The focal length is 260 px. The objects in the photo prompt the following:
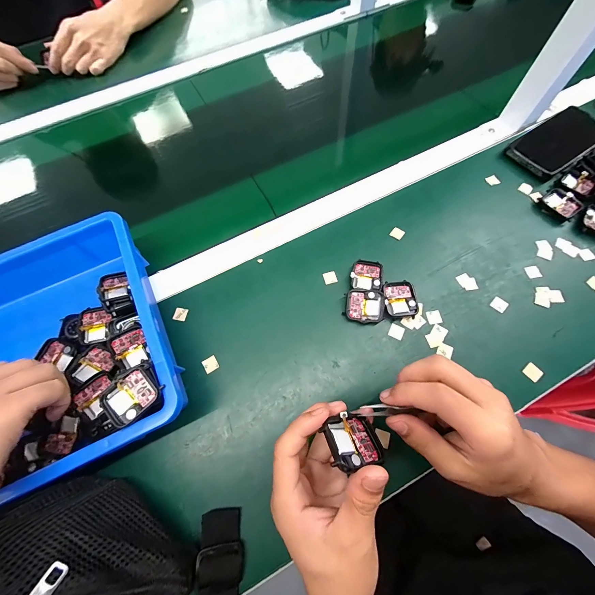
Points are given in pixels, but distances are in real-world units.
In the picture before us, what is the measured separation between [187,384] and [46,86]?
69.2 cm

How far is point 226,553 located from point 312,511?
11.1cm

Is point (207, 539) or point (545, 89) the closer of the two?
point (207, 539)

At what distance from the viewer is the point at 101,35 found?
0.515 m

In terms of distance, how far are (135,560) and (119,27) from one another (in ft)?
2.822

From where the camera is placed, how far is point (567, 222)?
1.151 ft

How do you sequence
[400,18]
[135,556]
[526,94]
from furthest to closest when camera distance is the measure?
[400,18]
[526,94]
[135,556]

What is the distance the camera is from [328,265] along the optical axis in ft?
1.120

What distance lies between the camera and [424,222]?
1.175 ft

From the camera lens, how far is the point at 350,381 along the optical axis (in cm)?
28.9

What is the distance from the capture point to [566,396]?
73.5cm

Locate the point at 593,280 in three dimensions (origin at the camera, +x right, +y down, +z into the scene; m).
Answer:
(0.359, -0.020, 0.320)

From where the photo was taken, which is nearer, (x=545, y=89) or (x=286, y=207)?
(x=545, y=89)

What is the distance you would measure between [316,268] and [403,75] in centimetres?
123.4

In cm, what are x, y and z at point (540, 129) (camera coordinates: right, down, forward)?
(36.3, -25.0, 39.3)

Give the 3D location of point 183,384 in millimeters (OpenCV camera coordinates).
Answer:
(-126, 96, 291)

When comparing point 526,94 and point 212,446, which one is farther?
point 526,94

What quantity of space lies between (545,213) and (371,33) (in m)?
1.159

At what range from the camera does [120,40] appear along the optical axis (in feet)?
1.807

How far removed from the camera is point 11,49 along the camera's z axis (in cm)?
49.9

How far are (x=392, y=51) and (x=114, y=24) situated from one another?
1.004 m

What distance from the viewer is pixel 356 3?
0.566 metres

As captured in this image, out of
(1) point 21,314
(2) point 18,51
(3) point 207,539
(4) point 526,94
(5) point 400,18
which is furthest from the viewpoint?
(5) point 400,18
